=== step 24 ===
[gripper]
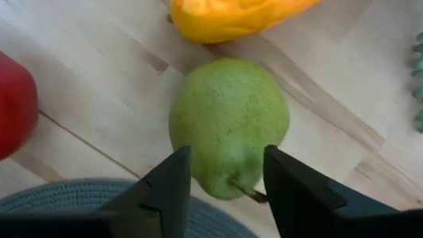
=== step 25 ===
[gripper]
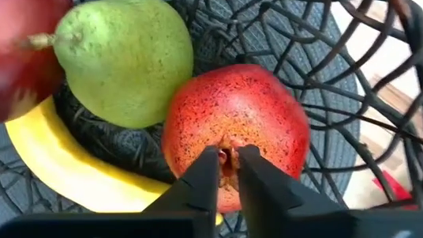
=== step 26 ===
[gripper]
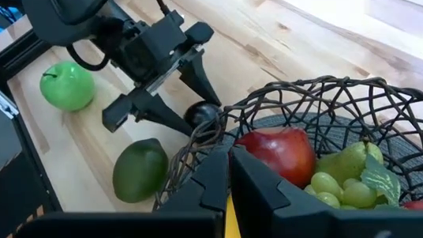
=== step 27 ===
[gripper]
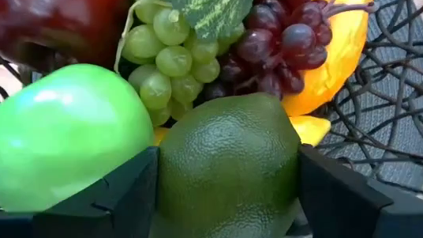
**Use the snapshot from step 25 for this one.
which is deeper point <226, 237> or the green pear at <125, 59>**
point <226, 237>

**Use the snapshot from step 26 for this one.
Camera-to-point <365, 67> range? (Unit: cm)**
approximately 36.6 centimetres

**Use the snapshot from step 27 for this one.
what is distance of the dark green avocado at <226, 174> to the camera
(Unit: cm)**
approximately 9.2 centimetres

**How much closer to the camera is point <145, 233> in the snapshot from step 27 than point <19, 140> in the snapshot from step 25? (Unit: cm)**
8.9 centimetres

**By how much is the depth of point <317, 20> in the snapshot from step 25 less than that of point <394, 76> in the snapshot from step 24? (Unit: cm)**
3.1 centimetres

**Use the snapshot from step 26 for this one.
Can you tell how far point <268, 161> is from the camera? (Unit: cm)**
approximately 21.6 centimetres

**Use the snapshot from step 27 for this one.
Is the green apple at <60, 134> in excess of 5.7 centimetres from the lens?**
yes

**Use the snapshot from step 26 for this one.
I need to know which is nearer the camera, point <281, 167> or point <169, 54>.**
point <281, 167>

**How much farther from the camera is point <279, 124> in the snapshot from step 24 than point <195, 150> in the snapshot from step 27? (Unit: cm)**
5.3 centimetres

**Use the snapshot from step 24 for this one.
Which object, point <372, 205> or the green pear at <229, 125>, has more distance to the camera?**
the green pear at <229, 125>

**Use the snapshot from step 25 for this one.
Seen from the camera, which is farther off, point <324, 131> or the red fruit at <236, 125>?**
point <324, 131>

